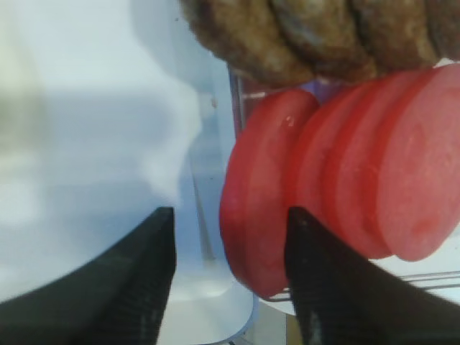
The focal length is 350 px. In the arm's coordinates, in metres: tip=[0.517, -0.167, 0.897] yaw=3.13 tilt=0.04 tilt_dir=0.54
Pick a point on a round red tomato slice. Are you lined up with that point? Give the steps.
Round red tomato slice: pixel (342, 186)
Where the gripper would land: (231, 258)
Offset right in the picture ≈ 0.040 m
Offset up in the picture ≈ 0.018 m
Picture right, in the arm's axes = (cos(yaw), sin(yaw)) = (cos(3.13), sin(3.13)) = (-1.000, 0.012)
Picture up, in the arm's axes = (-sin(yaw), cos(yaw)) = (-0.012, -1.000)
Move = offset right × picture right + offset up × picture up = 0.040 × (-1.000, 0.012) + 0.018 × (-0.012, -1.000) = (-0.040, -0.018) m
Target = tip + move = (0.517, -0.167) + (-0.040, -0.018) = (0.477, -0.185) m
Distance to move = √((-0.040)² + (-0.018)²) = 0.044 m
Lined up (within 0.02 m)? 0.044 ≥ 0.02, so no
